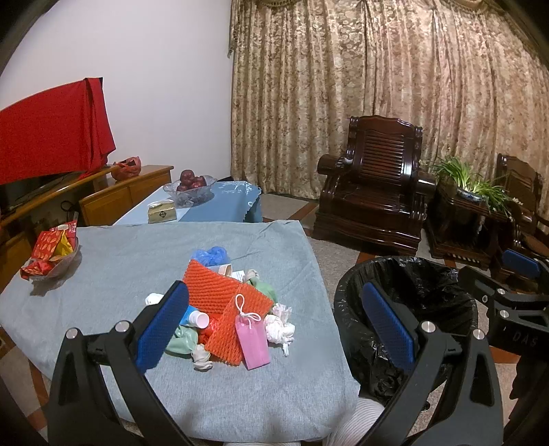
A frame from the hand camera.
> how far behind point <455, 233>, depth-wise, is point <215, 60>, in m? Roughly is fine.
0.7 m
> Could you estimate how far point <136, 232> is from the camera, in m? Roughly is fine.
0.7 m
> What's the range from the camera to point <300, 241>, in m? Roughly is fine.
0.6 m
> What is the depth value of point <242, 166>, in m? Roughly is fine.
2.7 m
> i need the depth for point <285, 88>
Use m. Roughly is fine.
2.0 m
> Please determine how far apart point <455, 233> and point <285, 88> are. Use m. Roughly is fine.
2.2 m
> How far is point <404, 150> from where the picture was taken, in m? Roughly is fine.
1.5 m
